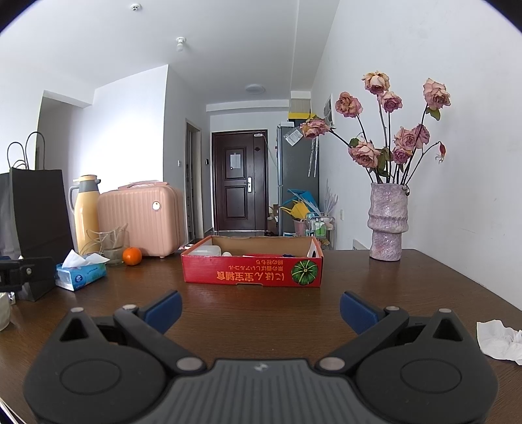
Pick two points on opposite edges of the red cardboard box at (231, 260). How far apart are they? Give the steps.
Actual span ≈ 32.2 cm
Opposite edges: (181, 260), (322, 262)
Apparent span = sqrt((322 - 181)^2 + (262 - 260)^2) = 141 px
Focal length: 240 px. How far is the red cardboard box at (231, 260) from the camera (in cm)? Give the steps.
Distance = focal length * actual span / apparent span = 240 * 32.2 / 141 = 54.8 cm
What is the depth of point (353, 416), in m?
0.037
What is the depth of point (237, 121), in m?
4.660
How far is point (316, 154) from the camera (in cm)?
309.9
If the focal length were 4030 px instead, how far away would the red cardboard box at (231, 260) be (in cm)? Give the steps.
Distance = focal length * actual span / apparent span = 4030 * 32.2 / 141 = 920.3 cm
